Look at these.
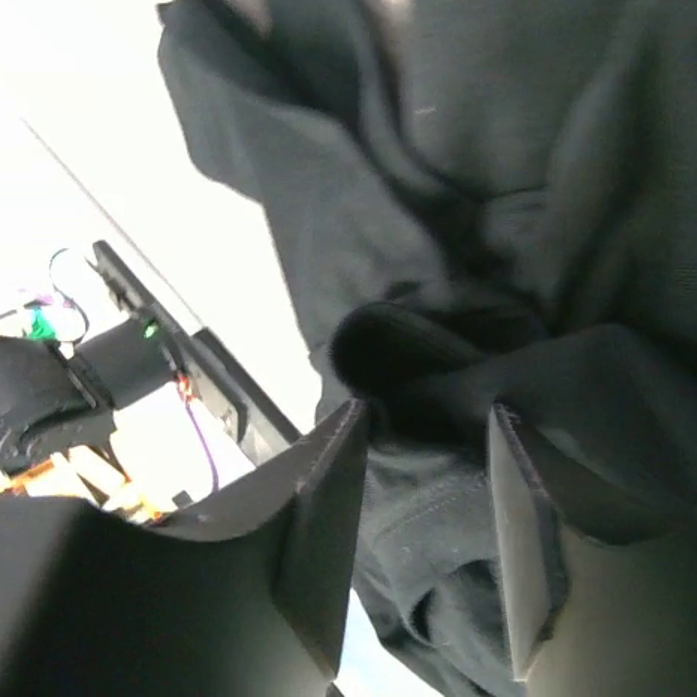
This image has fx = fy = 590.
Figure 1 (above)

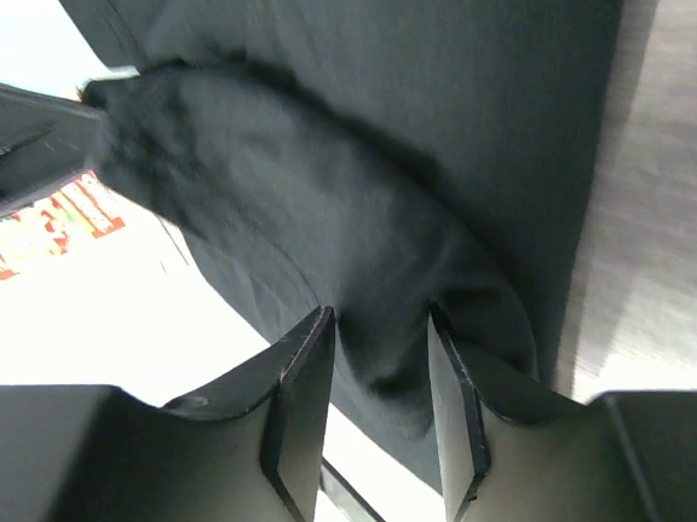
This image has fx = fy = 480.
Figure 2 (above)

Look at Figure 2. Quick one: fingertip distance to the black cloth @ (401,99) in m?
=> 0.064
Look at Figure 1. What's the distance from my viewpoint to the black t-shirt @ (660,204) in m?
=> 0.111
